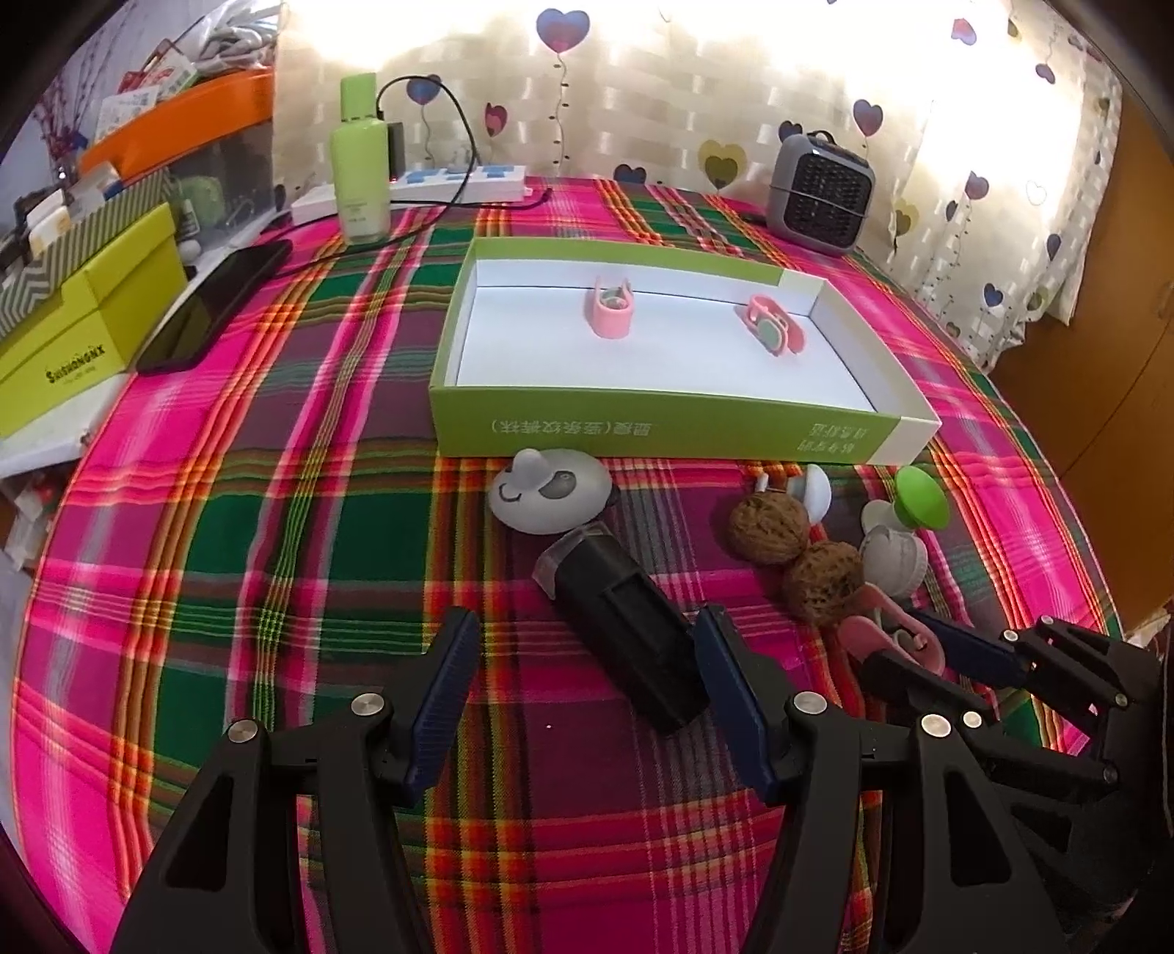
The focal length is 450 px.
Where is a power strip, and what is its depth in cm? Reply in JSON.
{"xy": [454, 180], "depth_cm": 34.8}
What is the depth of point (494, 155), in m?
0.435
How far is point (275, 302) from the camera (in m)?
0.239
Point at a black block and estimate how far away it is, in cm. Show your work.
Location: (624, 630)
Endpoints: (593, 655), (666, 597)
Size in the image = sqrt((666 - 593)**2 + (655 - 597)**2) = 93 px
True size ~ 2.7 cm
Distance = focal length * true size / size in the image = 450 * 2.7 / 93 = 13.1 cm
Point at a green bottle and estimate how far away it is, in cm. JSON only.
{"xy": [359, 183], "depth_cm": 25.8}
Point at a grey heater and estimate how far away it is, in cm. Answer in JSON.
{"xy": [822, 191], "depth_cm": 34.7}
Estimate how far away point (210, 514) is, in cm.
14.5
